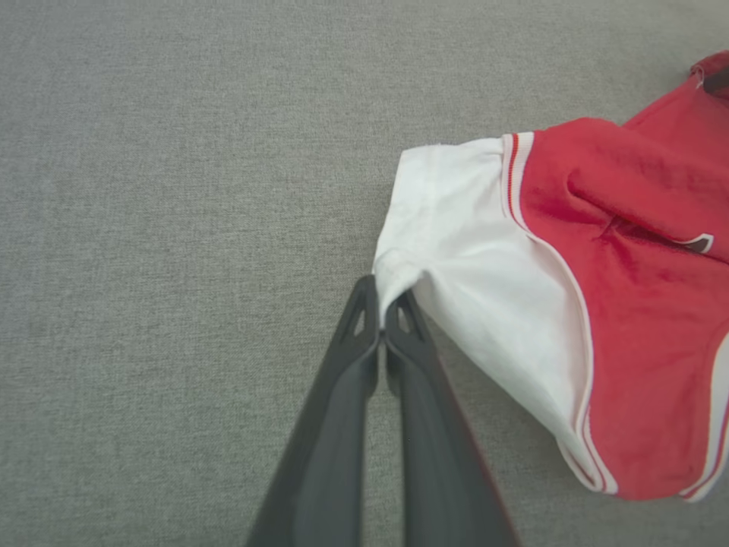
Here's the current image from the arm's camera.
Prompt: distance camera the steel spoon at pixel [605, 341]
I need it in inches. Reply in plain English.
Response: I don't see the steel spoon anywhere in the frame.

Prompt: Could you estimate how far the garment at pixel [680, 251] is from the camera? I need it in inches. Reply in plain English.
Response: The depth is 7.5 in.

